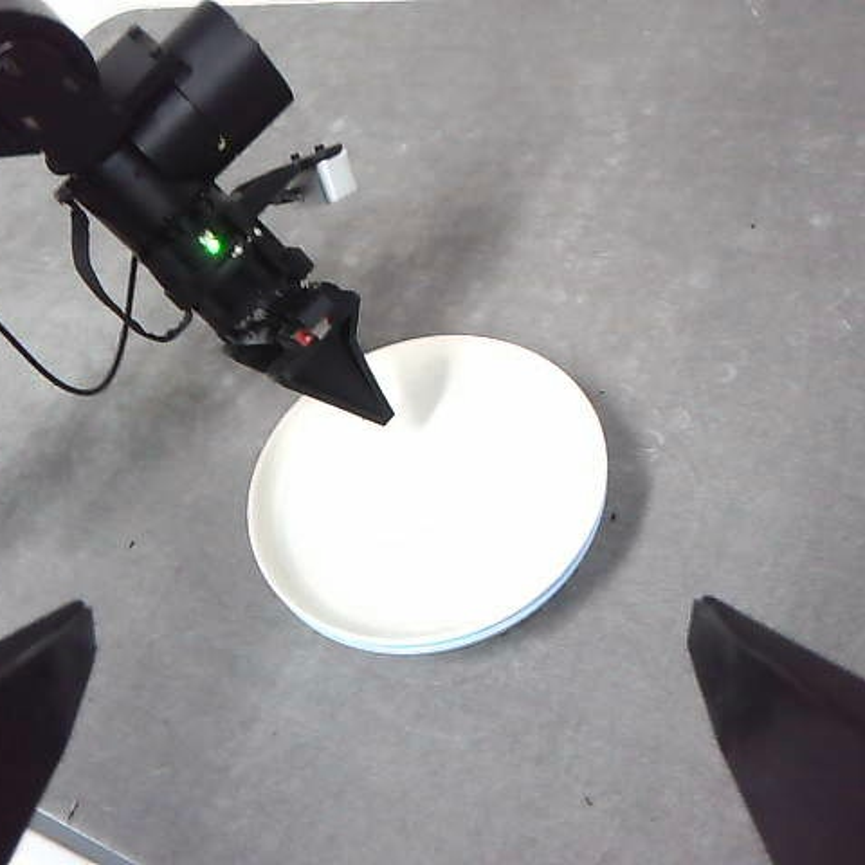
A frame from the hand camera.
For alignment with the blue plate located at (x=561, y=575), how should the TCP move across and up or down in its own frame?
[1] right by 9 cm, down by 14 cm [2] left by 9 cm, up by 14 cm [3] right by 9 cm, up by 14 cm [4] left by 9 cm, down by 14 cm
1
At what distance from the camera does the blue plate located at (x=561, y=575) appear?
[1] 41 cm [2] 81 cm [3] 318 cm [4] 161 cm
1
